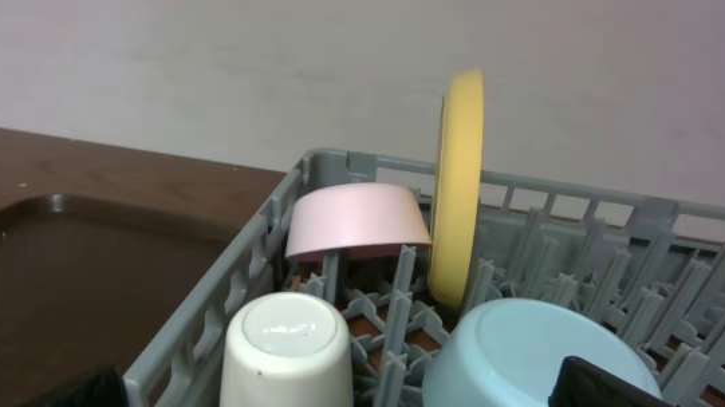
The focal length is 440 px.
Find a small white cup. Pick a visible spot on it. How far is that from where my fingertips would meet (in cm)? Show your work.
Where the fingertips would meet: pixel (330, 398), depth ≈ 9.5 cm
Small white cup: pixel (286, 370), depth ≈ 18.3 cm
Forward = object depth - fingertip depth = 18.3 - 9.5 = 8.8 cm
Right of the fingertips ≈ -1.9 cm
Down from the fingertips ≈ 2.1 cm
Total distance = √(forward² + right² + down²) = √(8.8² + (-1.9)² + 2.1²) = 9.2 cm
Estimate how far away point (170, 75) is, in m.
0.603
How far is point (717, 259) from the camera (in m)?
0.367
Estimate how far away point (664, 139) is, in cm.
50.9
